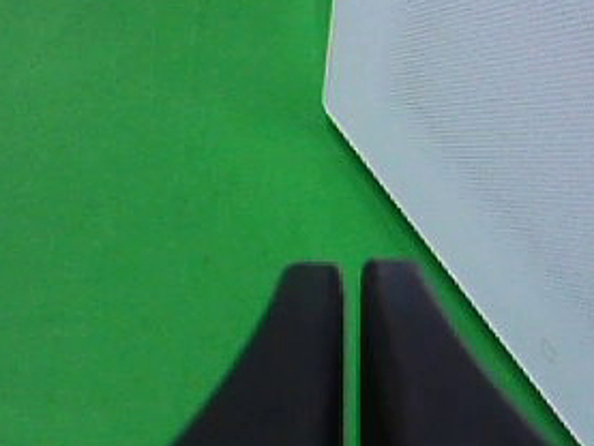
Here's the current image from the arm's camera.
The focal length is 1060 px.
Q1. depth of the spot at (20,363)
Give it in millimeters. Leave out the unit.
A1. 457

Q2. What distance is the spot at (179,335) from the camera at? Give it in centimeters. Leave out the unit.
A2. 46.7

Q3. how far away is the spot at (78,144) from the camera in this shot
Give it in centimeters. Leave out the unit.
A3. 53.2

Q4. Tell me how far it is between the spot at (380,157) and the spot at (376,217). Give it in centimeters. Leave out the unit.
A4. 3.0

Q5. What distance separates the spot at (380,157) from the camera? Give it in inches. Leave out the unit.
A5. 19.5

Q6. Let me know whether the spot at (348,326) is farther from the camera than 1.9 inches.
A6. yes

